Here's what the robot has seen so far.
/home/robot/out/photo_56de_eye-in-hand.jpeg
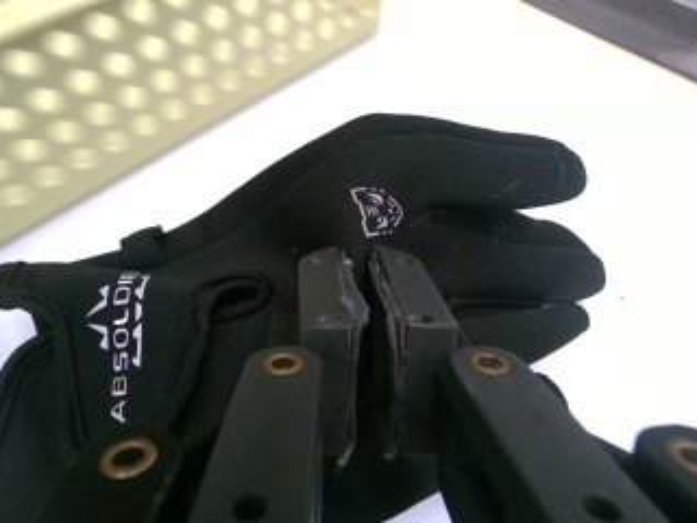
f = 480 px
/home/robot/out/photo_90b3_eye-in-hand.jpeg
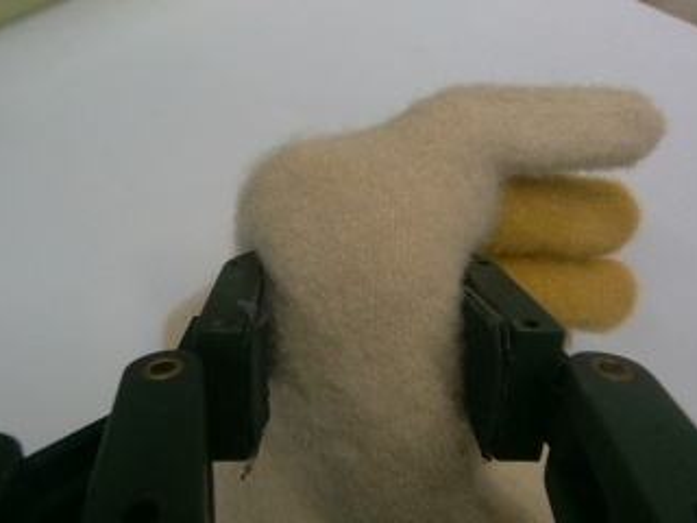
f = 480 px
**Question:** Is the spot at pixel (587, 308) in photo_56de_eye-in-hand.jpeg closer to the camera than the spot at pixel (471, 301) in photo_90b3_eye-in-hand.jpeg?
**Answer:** No

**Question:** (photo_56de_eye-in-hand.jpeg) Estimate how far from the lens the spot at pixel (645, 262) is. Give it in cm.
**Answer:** 19.8cm

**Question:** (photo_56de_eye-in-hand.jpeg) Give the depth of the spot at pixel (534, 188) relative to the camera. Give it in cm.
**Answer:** 15.4cm

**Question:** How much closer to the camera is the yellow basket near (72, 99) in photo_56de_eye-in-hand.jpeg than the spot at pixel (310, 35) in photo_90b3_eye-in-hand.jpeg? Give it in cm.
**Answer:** 10.1cm

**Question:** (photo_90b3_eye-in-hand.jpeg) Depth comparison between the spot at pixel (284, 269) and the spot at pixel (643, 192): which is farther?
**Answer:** The spot at pixel (643, 192)

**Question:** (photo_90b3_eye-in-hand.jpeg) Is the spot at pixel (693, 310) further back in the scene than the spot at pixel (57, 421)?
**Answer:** Yes

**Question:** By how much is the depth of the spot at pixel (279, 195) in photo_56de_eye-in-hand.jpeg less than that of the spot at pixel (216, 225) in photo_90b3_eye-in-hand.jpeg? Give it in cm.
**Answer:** 5.2cm

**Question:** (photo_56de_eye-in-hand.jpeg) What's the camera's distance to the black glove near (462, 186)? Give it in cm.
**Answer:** 14.9cm

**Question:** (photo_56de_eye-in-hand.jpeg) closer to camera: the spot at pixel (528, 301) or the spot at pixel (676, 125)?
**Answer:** The spot at pixel (528, 301)

